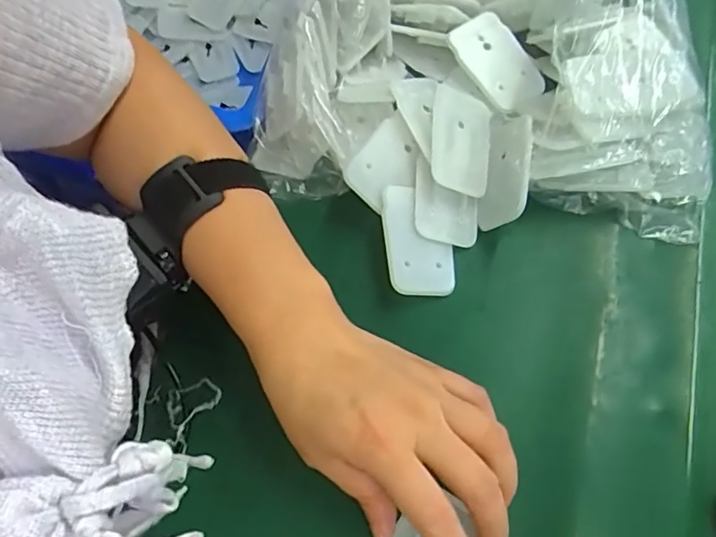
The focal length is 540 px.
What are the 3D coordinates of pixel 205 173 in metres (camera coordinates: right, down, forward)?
(-0.078, -0.049, 0.282)

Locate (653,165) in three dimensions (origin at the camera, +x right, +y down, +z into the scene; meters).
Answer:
(0.171, -0.060, 0.300)

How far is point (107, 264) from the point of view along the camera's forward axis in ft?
0.622

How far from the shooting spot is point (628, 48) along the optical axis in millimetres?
309

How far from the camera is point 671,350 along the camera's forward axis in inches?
11.07

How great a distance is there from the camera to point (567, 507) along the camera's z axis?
271 millimetres

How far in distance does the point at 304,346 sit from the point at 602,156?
199 millimetres

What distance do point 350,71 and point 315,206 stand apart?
93 mm

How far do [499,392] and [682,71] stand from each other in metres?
0.216

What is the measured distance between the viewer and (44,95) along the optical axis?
0.803 ft

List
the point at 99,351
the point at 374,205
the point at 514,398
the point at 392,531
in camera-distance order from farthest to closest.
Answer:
the point at 374,205 → the point at 514,398 → the point at 392,531 → the point at 99,351

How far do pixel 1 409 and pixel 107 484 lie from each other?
3.7 centimetres

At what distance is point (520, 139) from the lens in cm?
29.1

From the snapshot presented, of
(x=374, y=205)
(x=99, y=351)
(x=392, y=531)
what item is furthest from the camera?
(x=374, y=205)

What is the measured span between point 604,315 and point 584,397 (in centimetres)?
4.8

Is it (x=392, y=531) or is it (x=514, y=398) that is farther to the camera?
(x=514, y=398)

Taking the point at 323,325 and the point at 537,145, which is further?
the point at 537,145

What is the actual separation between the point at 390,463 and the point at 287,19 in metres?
0.297

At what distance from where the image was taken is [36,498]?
15.8cm

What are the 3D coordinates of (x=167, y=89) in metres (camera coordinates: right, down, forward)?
(-0.103, -0.097, 0.298)

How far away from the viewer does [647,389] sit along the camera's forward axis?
0.275 metres

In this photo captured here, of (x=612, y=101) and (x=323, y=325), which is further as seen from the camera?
(x=612, y=101)

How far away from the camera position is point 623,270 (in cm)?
30.5
